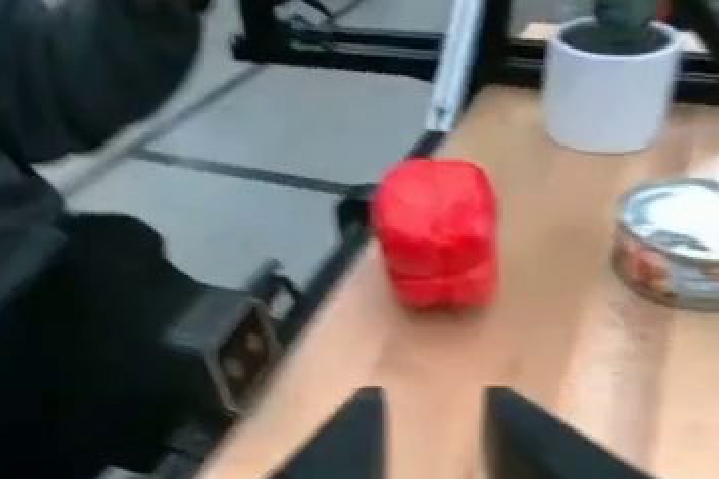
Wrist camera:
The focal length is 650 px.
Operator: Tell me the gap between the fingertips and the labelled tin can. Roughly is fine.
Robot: The labelled tin can is 30 centimetres away.
